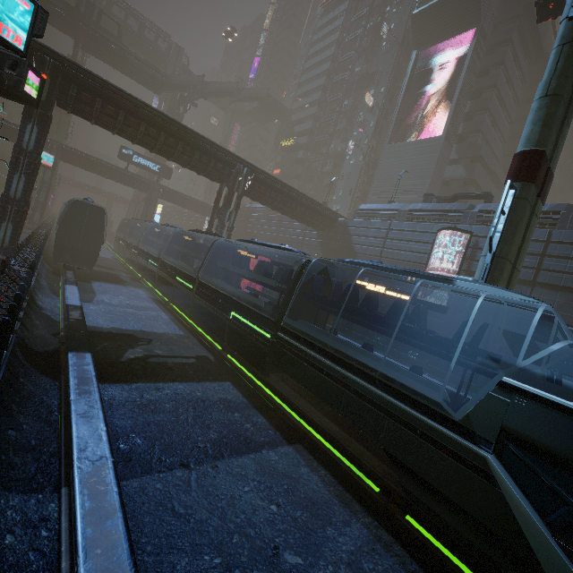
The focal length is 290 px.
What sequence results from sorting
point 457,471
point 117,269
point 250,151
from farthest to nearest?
1. point 250,151
2. point 117,269
3. point 457,471

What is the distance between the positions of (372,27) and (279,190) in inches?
1980

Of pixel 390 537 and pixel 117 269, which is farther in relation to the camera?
pixel 117 269

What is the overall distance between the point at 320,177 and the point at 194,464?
5419 cm

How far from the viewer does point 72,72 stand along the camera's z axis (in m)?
17.8

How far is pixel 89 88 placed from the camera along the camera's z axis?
1778 cm

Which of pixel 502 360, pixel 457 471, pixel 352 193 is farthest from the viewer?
pixel 352 193

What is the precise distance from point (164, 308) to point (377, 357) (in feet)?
58.4

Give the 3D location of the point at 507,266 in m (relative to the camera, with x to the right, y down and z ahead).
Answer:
(7.32, -0.67, 9.50)

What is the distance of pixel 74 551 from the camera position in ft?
12.8

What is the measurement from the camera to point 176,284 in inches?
767

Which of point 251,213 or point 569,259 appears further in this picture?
point 251,213

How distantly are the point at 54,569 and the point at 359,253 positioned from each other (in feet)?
96.7

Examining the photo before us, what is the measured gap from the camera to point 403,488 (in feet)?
22.3

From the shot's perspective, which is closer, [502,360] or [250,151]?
[502,360]

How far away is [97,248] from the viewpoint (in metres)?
21.5

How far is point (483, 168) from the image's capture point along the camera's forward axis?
39.4m

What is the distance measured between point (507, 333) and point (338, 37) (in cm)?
6434

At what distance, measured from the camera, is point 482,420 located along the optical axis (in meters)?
5.54

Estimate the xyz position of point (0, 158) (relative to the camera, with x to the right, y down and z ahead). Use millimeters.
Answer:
(-74009, -33240, 74125)

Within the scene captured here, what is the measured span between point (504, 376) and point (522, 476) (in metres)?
1.68

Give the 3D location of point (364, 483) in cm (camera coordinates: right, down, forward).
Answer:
(218, 546, 796)

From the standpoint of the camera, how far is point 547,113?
30.2 ft
